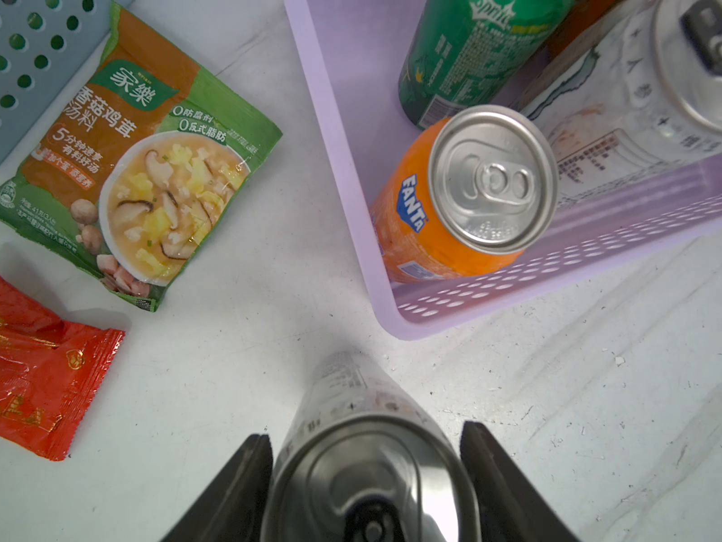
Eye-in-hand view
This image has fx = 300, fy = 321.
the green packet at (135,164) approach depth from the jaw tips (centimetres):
14.3
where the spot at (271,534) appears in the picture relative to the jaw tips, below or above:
below
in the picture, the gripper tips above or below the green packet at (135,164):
below
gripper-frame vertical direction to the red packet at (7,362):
down
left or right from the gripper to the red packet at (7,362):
left
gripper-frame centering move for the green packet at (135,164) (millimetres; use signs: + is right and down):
[-138, -58]
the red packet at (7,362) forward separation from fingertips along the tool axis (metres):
0.072
